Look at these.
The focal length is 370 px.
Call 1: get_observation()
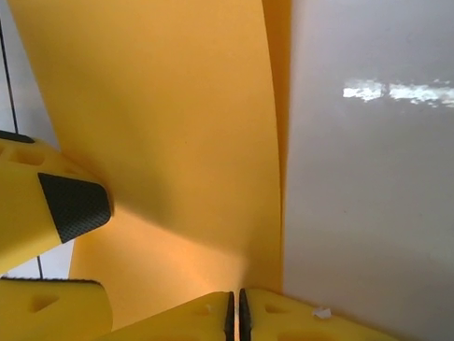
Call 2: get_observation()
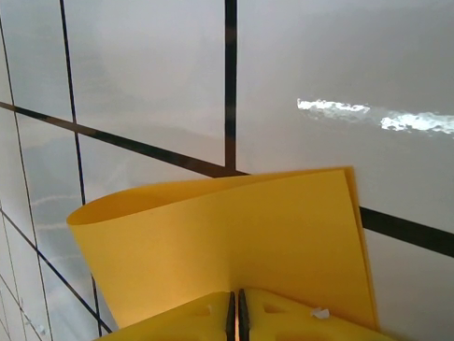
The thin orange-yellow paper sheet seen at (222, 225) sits 88 mm from the camera.
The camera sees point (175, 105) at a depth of 104 mm.
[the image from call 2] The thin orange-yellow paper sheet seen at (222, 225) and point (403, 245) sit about 41 mm from each other.
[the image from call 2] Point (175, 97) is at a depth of 104 mm.
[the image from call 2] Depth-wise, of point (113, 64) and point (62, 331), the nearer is point (113, 64).
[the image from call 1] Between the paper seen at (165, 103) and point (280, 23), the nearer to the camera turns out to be point (280, 23).
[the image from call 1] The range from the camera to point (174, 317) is 74 mm.
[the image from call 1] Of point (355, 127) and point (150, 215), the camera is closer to point (355, 127).
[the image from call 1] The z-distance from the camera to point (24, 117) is 166 mm.
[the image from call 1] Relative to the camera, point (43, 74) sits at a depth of 137 mm.
